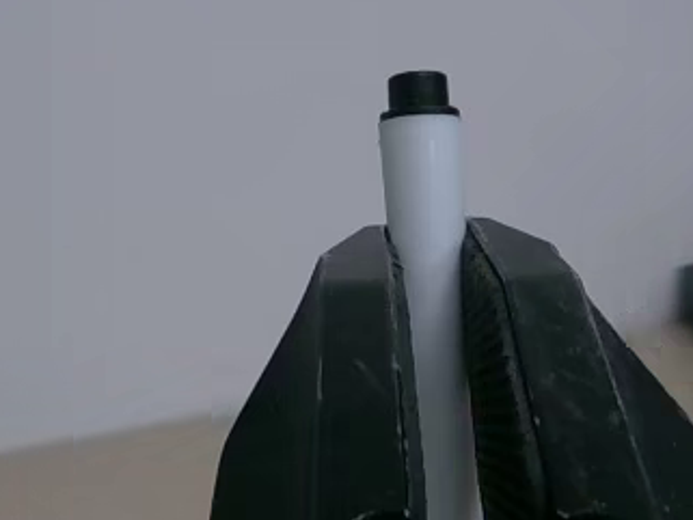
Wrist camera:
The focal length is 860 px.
Along the viewing direction, how far away is the point at (361, 318)? [mm] Roughly 77 mm.
What's the length of the vector from the point at (532, 445) to the point at (627, 359)? [mm] Roughly 14 mm.
From the camera, how far is the point at (532, 445)? [mm] Roughly 63 mm.
how far is the point at (592, 326) from the point at (437, 417) in real life
[mm] Roughly 24 mm.
